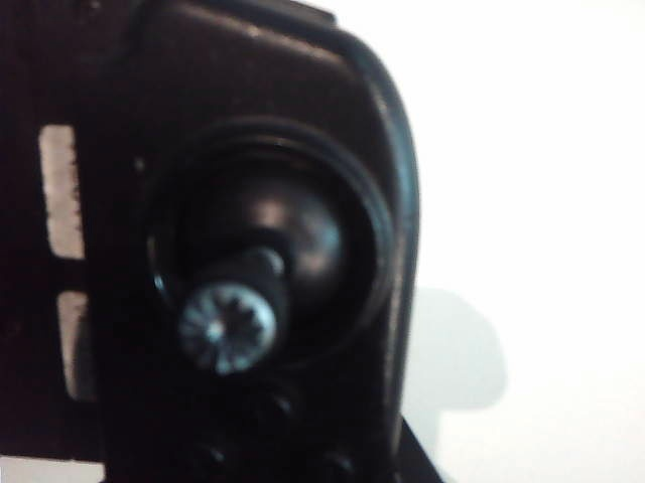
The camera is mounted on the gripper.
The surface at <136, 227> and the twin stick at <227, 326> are 1.9 cm apart.
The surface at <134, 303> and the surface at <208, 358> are 1.6 cm apart.
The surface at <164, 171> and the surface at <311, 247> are 2.2 cm apart.
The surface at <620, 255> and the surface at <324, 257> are 7.3 cm apart.
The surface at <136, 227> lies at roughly 6.3 cm from the camera.
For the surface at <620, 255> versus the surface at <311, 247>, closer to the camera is the surface at <311, 247>.
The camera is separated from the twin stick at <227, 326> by 5.8 cm.
